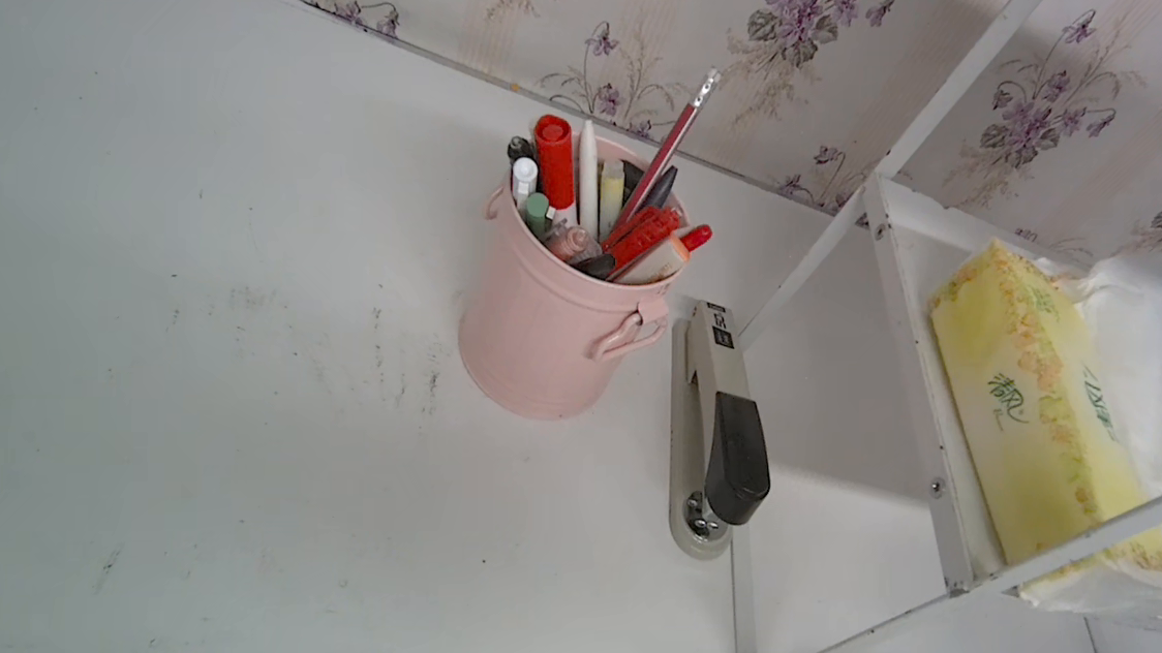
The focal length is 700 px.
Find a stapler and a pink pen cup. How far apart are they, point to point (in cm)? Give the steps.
Stapler: at (719, 474), depth: about 36.0 cm
Pink pen cup: at (553, 323), depth: about 32.9 cm
Difference in the image plane: about 10.8 cm
Depth difference = 36.0 - 32.9 = 3.1 cm
Distance = sqrt(difference in the image plane^2 + depth difference^2) = sqrt(10.8^2 + 3.1^2) = 11.2 cm
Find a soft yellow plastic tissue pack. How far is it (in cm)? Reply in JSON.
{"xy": [1057, 478], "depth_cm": 22.8}
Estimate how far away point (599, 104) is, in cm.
57.6
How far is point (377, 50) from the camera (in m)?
0.483
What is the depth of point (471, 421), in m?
0.375
